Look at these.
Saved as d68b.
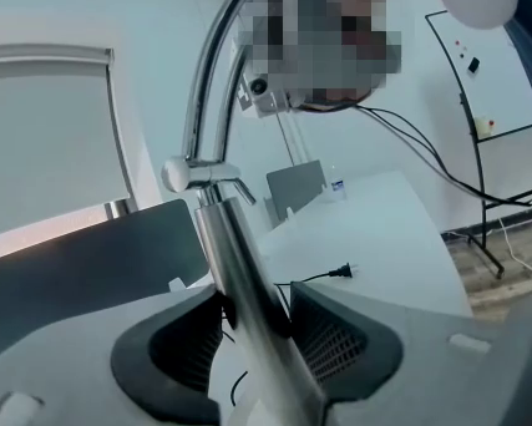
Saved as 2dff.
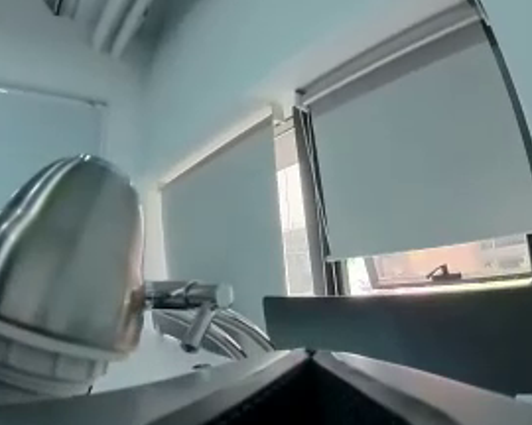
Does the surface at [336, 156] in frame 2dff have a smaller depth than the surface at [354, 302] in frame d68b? nope
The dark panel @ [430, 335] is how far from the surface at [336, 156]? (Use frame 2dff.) ~70.2 centimeters
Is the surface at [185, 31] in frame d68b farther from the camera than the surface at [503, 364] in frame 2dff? yep
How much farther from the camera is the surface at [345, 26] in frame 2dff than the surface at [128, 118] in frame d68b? 26.1 centimeters
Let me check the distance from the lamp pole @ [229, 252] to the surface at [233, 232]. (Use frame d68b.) ~1.1 centimeters
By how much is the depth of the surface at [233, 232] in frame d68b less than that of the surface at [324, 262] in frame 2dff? 96.4 centimeters
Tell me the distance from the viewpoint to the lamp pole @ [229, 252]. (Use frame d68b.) ~10.0 centimeters
